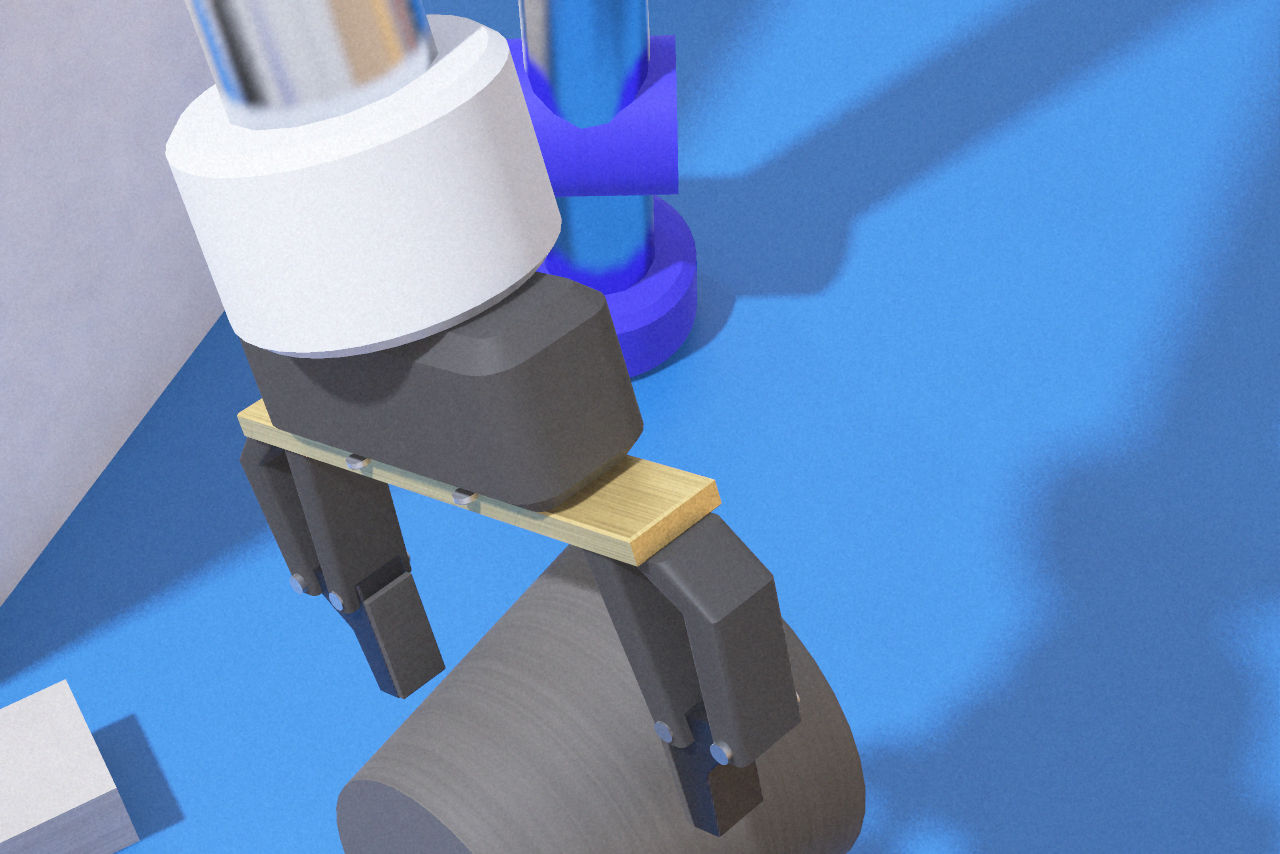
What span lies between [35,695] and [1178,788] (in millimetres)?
360

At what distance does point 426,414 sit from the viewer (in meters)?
0.457

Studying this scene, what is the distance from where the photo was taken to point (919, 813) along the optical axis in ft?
2.596

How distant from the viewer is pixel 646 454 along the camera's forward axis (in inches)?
34.26

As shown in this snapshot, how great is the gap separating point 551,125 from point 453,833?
1.167 ft

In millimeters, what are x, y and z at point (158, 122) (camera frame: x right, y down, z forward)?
(-157, -99, 816)

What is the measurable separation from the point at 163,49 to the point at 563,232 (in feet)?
0.472

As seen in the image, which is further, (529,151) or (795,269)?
(795,269)

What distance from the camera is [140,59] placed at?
0.791 metres

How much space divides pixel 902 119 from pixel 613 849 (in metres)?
0.515

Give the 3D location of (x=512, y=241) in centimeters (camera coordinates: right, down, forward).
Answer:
(-2.3, -3.3, 44.7)

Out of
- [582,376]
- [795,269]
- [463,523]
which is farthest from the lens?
[795,269]

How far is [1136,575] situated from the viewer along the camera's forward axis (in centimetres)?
83.8

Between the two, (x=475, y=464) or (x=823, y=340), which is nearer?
(x=475, y=464)

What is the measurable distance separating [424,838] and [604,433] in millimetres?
97

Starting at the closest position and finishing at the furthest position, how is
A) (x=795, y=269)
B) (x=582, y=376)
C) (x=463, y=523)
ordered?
(x=582, y=376), (x=463, y=523), (x=795, y=269)

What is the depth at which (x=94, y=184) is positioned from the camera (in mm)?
794

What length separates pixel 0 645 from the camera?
2.735 ft

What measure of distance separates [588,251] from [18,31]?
0.690ft

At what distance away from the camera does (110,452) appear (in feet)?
2.860

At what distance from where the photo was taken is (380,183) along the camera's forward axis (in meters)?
0.429

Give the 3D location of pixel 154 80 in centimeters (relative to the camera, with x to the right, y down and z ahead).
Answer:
(-15.5, -11.1, 80.3)
